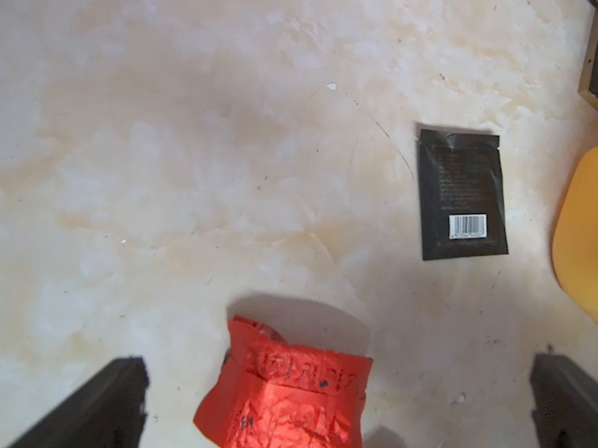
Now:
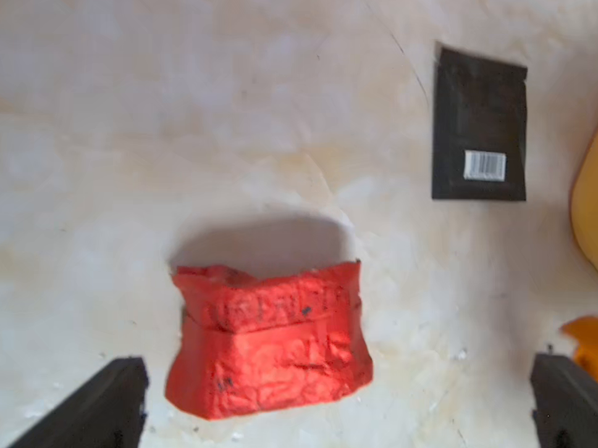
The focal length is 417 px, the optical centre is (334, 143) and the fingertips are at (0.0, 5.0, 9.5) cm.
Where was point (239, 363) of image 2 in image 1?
[262, 409]
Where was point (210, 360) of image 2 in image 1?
[242, 398]
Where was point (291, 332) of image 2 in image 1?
[308, 397]
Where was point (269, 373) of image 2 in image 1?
[282, 427]
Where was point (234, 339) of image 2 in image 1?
[264, 386]
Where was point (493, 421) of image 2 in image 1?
out of view
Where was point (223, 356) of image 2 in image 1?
[252, 398]
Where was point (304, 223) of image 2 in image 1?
[314, 292]
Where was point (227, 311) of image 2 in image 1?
[265, 361]
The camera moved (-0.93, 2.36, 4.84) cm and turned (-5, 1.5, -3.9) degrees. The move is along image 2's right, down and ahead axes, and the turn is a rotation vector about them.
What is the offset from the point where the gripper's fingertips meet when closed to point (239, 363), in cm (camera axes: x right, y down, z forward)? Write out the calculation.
Match in image 1: (262, 409)
Lens distortion: small
With the camera's turn undone = (262, 409) rotated by (5, -1.5, 3.9) degrees = (239, 356)
Parallax in y = 356 - 363 = -7 px, too small to triangulate
Estimated depth ~ 17.0 cm
Right of the camera ~ -3.9 cm
Down from the camera ~ 8.4 cm
From the fingertips = (right, down, depth) - fingertips = (-3.9, 8.4, 17.0) - (0.0, 5.0, 9.5) = (-3.9, 3.4, 7.5) cm
Would the fingertips close on that exact spot? no
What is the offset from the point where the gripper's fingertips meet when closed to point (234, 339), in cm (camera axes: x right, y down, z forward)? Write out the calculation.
Match in image 1: (264, 386)
Lens distortion: small
With the camera's turn undone = (264, 386) rotated by (5, -1.5, 3.9) degrees = (242, 335)
Parallax in x = 242 - 234 = 8 px, too small to triangulate
Estimated depth ~ 16.9 cm
Right of the camera ~ -4.1 cm
Down from the camera ~ 7.5 cm
From the fingertips = (right, down, depth) - fingertips = (-4.1, 7.5, 16.9) - (0.0, 5.0, 9.5) = (-4.1, 2.5, 7.4) cm
Would the fingertips close on that exact spot? no
